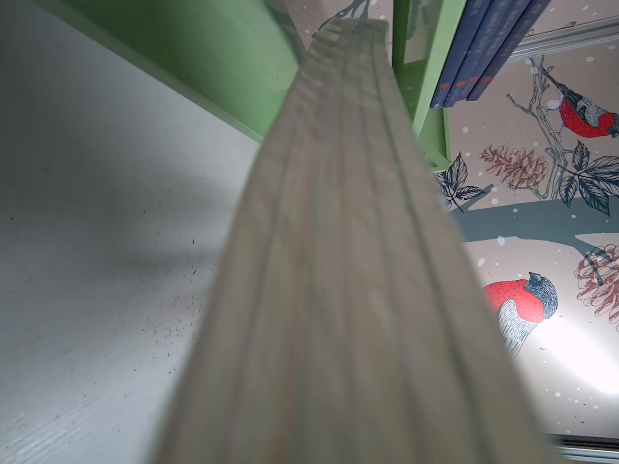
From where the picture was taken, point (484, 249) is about 28 inches away.
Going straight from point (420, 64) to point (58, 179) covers 11 inches.
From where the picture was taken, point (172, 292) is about 12 inches away.
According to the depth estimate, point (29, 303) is 7 inches from the camera.
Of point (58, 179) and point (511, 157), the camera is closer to point (58, 179).
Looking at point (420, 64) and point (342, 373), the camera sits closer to point (342, 373).
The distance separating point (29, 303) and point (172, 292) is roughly 5 inches.
